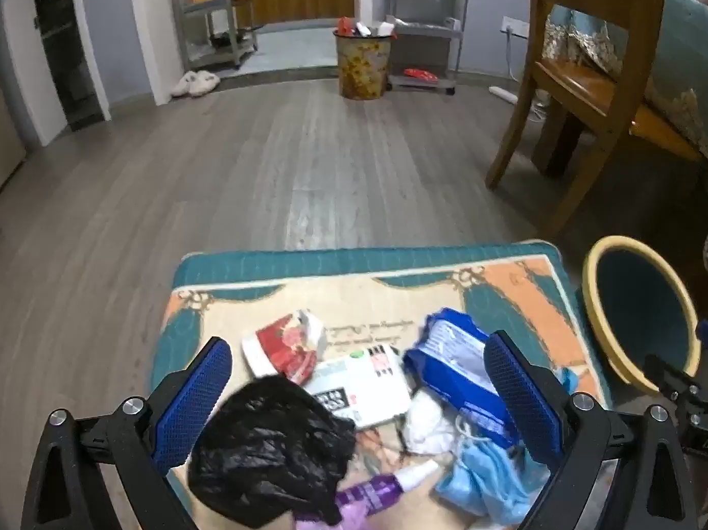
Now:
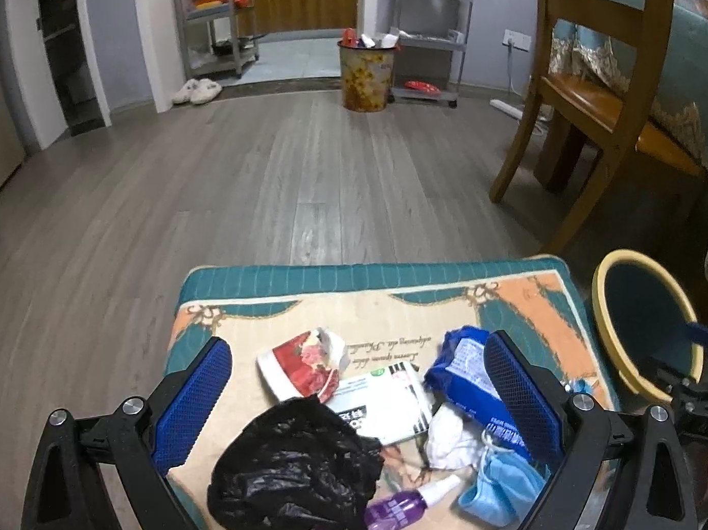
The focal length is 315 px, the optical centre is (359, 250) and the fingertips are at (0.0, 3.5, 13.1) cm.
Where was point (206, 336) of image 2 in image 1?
[195, 320]
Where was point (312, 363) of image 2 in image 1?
[292, 344]
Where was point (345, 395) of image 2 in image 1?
[323, 376]
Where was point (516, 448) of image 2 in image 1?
[493, 437]
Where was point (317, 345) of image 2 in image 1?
[298, 327]
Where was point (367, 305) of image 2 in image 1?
[350, 288]
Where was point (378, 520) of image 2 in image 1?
[352, 502]
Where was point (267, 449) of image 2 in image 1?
[242, 426]
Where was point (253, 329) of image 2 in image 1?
[239, 312]
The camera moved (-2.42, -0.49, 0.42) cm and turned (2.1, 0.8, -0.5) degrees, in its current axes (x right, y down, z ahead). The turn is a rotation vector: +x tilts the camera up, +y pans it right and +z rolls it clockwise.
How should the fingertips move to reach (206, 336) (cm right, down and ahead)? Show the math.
In image 1: (195, 320)
Lens distortion: too large to triangulate
Estimated depth ≈ 30.4 cm
Right of the camera ≈ -16.7 cm
Down from the camera ≈ 9.5 cm
Offset = (right, down, depth) − fingertips = (-16.7, 9.5, 30.4) − (0.0, 3.5, 13.1) = (-16.7, 6.0, 17.3) cm
If I closed now, would that point be between the fingertips? no
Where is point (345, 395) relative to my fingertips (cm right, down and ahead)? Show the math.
In image 1: (323, 376)
Lens distortion: small
Without the rotation = (323, 376) rotated by (-2.1, -0.8, 0.5) degrees = (317, 389)
Parallax in x = 317 − 345 = -28 px
Pixels from centre = 317 − 359 = -42 px
Depth = (focal length × move right − pixels from centre × move ahead) ÷ parallax = (315 × (-2.42) − (-42) × 0.42) ÷ (-28) = (-762.3 − (-17.64)) ÷ (-28) = -744.66 ÷ (-28) = 26.6 cm
Right of the camera ≈ -1.4 cm
Down from the camera ≈ 13.3 cm
Offset = (right, down, depth) − fingertips = (-1.4, 13.3, 26.6) − (0.0, 3.5, 13.1) = (-1.4, 9.8, 13.5) cm
If I closed now, would that point be between the fingertips? no
